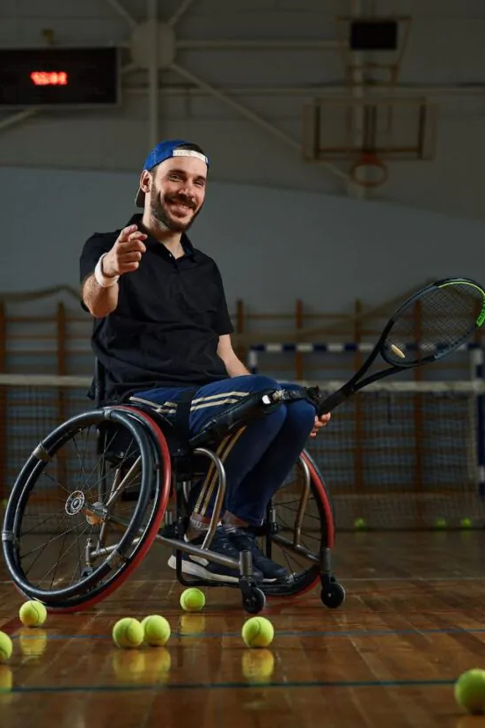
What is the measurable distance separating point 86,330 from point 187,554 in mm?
8813

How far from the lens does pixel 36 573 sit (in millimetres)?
4496

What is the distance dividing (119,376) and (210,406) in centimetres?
37

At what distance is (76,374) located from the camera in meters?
11.7

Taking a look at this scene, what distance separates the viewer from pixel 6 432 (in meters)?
11.1

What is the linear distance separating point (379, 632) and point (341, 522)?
5231 millimetres

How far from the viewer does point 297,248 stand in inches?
464

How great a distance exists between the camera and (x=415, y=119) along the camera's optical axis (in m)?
11.6

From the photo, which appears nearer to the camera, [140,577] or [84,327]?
[140,577]

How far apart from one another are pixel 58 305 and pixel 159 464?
357 inches

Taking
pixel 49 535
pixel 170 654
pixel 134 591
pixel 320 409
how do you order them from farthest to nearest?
pixel 49 535
pixel 134 591
pixel 320 409
pixel 170 654

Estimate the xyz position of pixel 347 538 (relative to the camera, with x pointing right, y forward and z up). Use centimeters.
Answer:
(61, 655, -101)

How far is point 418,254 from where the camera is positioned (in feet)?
38.5

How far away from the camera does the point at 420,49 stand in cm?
1210

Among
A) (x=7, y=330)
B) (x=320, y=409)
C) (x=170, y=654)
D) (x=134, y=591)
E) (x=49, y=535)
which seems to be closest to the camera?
(x=170, y=654)

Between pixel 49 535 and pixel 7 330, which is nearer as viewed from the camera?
pixel 49 535

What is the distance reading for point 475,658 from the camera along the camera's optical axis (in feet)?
7.63

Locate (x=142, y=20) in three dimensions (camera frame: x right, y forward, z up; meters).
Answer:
(-1.07, 12.10, 3.67)

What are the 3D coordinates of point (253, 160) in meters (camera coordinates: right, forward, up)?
(0.11, 12.11, 2.18)

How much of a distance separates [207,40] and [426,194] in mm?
2857

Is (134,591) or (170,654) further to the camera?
(134,591)

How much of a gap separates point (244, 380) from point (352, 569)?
6.28 feet

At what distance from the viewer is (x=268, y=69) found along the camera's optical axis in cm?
1216
